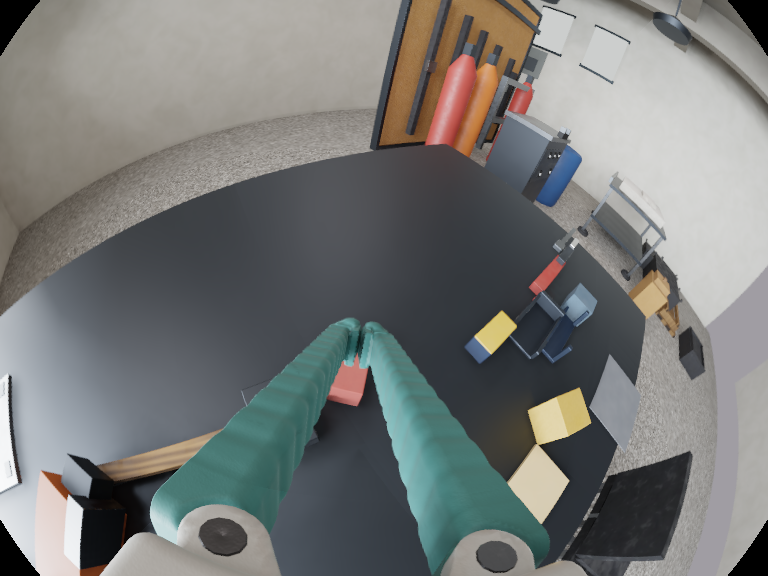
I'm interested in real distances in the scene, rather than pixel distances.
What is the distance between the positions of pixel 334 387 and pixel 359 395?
38 mm

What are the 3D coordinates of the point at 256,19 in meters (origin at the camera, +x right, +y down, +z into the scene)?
(-1.593, -3.355, 1.890)

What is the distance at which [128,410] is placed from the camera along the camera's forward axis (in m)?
0.300

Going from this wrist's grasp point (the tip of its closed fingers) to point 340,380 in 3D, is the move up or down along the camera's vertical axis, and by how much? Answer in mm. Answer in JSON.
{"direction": "down", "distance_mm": 72}

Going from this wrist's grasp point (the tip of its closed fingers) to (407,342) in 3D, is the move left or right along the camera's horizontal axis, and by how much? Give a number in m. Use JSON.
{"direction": "right", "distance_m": 0.073}

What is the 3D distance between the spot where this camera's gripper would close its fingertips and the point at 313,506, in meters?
0.283

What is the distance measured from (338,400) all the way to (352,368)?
0.252ft

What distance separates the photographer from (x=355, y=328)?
272 mm

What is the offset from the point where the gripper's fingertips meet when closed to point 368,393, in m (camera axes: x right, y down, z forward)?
(0.000, 0.122, 0.146)

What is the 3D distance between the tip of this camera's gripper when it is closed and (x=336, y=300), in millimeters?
263

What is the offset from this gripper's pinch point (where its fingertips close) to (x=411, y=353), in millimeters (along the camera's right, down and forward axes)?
(80, 65, 210)

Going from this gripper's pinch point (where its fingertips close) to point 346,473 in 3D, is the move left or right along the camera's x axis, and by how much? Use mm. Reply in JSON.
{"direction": "left", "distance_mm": 31}

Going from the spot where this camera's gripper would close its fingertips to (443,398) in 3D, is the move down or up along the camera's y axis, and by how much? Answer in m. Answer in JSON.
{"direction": "down", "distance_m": 0.142}

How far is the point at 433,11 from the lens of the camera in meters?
1.505

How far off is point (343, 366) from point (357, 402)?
7.1cm

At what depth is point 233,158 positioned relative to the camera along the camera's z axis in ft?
7.839

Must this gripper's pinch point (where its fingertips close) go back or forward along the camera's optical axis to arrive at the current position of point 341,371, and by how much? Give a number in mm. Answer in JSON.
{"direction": "forward", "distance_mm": 82}

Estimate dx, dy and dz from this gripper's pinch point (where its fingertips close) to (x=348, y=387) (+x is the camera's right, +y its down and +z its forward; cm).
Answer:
(-2.3, 8.1, 6.9)

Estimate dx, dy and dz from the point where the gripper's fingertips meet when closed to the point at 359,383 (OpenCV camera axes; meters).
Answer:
(-0.008, 0.077, 0.076)

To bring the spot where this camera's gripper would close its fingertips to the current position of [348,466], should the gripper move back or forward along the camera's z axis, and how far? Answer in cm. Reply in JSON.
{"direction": "forward", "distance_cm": 6.3}
